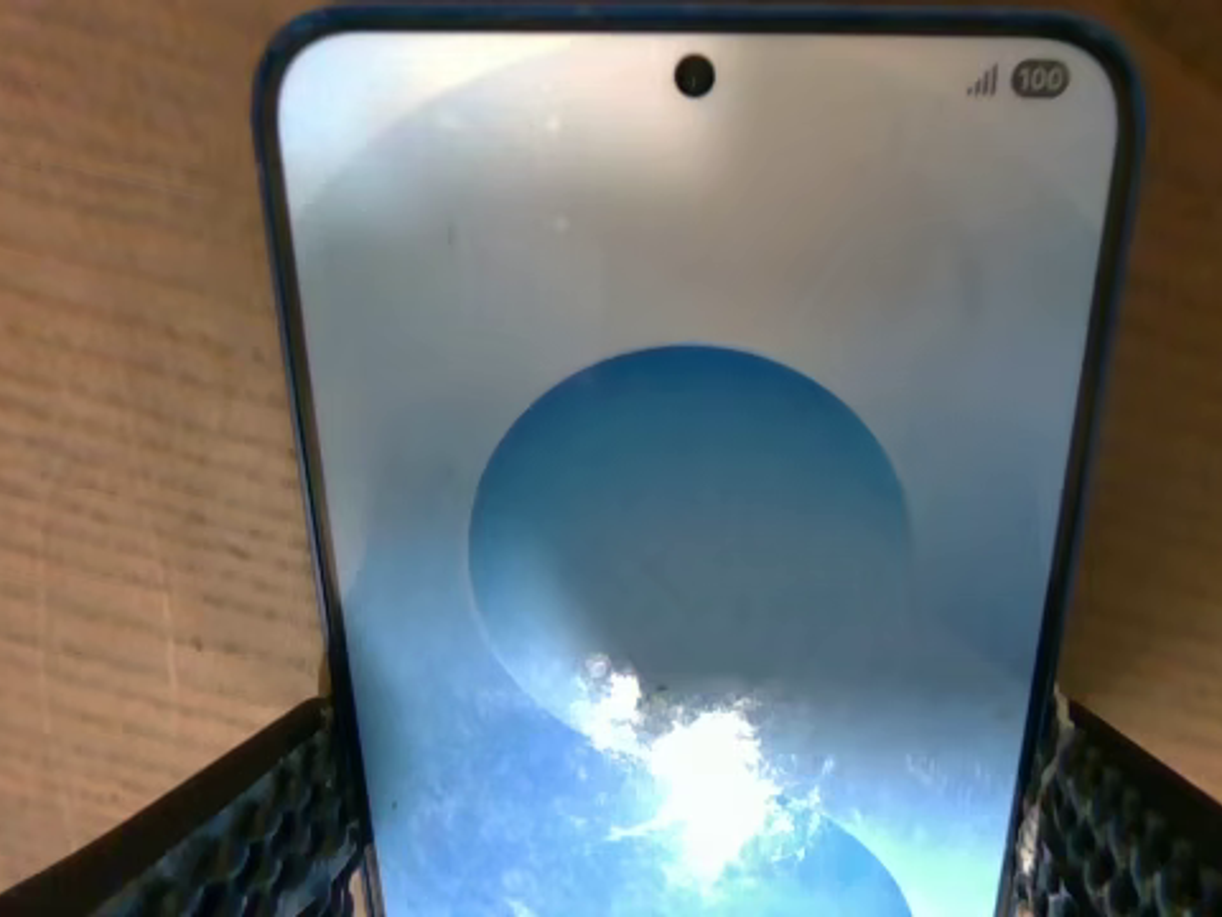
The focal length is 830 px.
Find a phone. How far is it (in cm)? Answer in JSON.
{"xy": [701, 245], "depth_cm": 6.9}
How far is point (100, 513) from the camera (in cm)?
8.8
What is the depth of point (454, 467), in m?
0.076
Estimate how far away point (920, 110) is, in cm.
6.5
